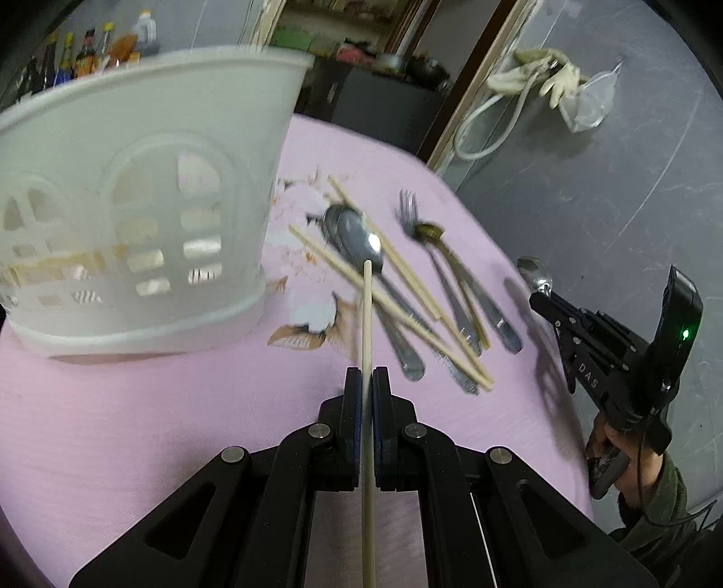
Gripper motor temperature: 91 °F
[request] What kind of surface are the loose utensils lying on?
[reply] A pink tabletop with a floral pattern
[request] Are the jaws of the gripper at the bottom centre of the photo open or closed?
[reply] They are closed.
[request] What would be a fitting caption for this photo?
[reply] Two grippers sorting utensils beside a basket
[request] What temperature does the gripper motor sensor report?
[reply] 91 °F
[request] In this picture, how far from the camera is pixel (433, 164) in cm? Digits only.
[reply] 94.5
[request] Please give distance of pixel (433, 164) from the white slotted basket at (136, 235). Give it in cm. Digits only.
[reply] 107.5
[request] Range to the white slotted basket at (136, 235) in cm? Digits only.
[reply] 6.7
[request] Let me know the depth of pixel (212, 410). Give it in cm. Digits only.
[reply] 11.2
